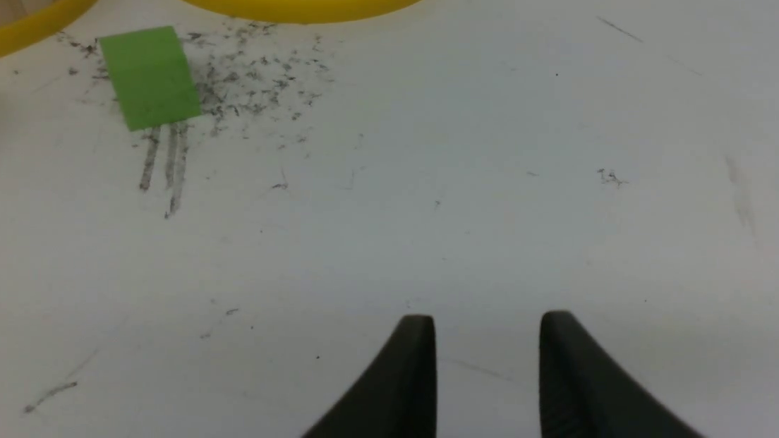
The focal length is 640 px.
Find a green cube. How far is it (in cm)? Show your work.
Location: (145, 56)
Edge pixels: (138, 31), (163, 123)
Size in pixels = √((163 − 138)² + (123 − 31)²) = 95 px
Actual size ≈ 3.9 cm
Depth = focal length × actual size ÷ size in pixels = 640 × 3.9 ÷ 95 = 26.3 cm
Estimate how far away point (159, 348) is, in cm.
20.8
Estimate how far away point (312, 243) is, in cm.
24.3
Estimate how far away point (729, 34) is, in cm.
36.8
